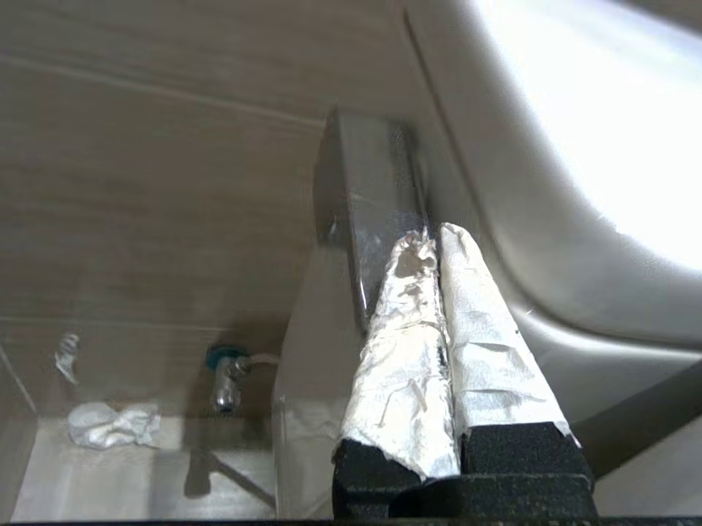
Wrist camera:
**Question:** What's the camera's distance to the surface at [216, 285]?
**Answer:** 51.3 cm.

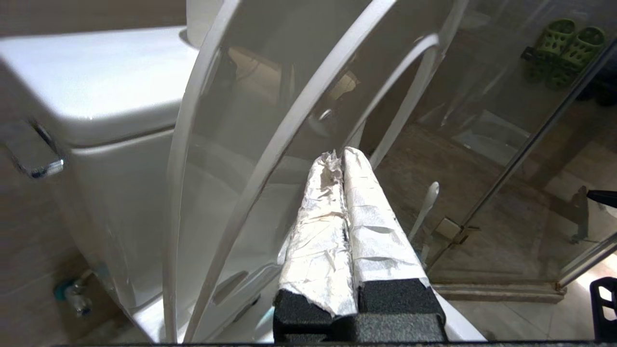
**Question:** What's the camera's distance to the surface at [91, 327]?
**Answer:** 74.7 cm.

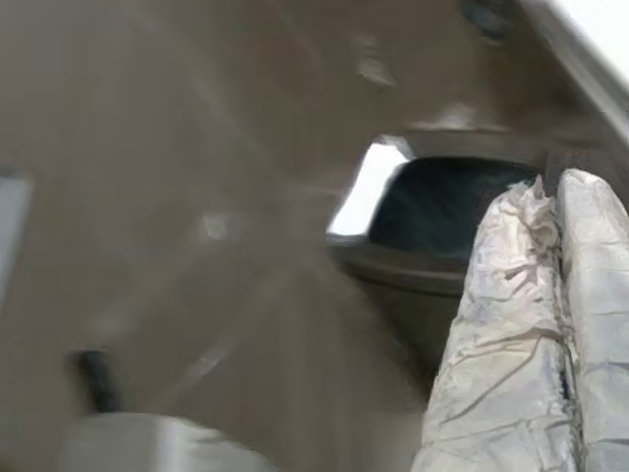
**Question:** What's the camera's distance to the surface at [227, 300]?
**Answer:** 57.6 cm.

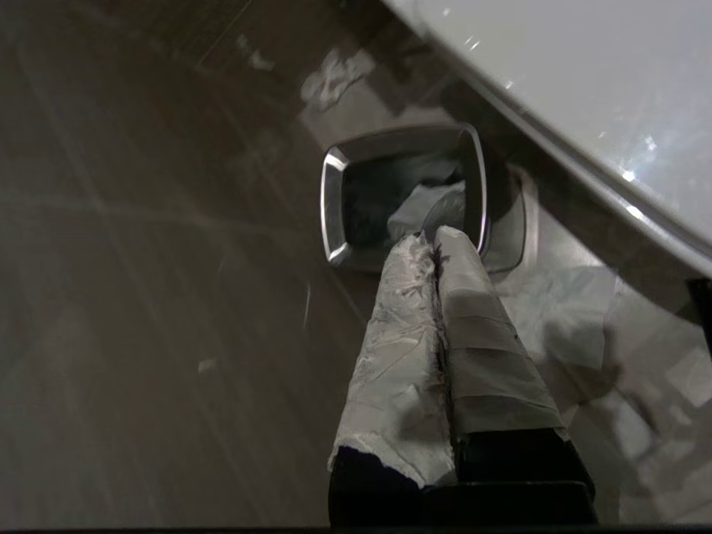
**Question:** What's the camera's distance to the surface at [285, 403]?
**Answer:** 43.0 cm.

